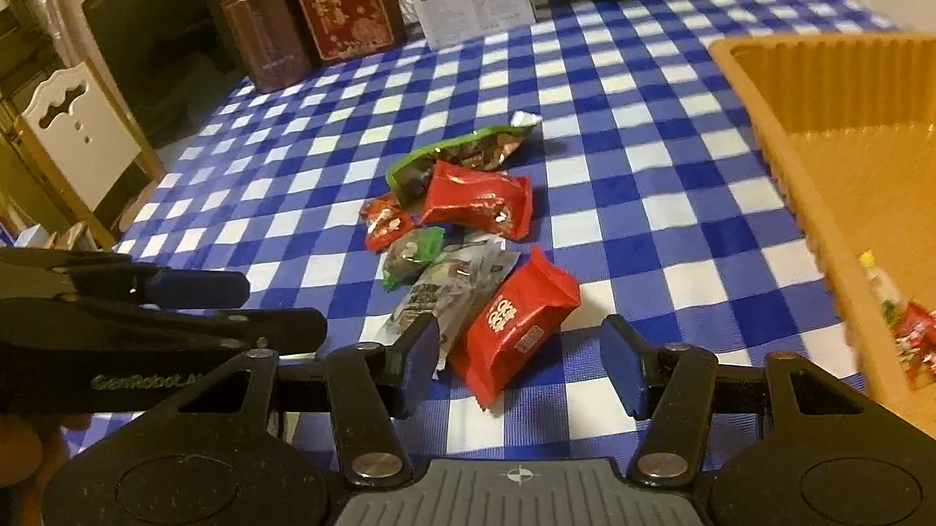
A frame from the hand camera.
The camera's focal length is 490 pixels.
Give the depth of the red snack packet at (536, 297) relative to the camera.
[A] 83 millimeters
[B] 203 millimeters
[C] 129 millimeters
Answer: B
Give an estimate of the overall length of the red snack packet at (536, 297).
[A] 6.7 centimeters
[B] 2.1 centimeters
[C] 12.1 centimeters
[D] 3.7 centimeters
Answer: A
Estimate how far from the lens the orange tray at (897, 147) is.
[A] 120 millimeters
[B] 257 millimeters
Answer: B
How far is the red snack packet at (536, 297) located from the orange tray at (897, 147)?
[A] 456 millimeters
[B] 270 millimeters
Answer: B
